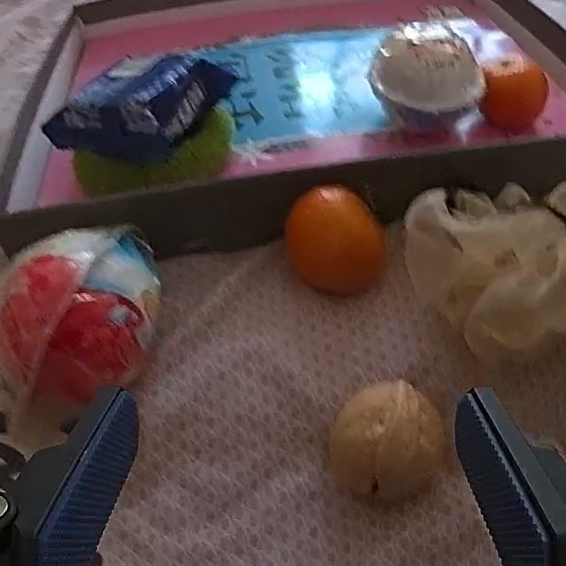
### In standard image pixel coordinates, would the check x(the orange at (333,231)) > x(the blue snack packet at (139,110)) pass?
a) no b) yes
b)

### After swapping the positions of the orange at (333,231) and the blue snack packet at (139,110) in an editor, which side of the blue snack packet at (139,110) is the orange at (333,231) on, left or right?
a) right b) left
b)

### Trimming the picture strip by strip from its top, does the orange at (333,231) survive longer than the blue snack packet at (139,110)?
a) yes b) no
a)

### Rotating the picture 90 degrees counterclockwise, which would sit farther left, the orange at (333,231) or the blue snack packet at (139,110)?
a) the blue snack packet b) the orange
a)

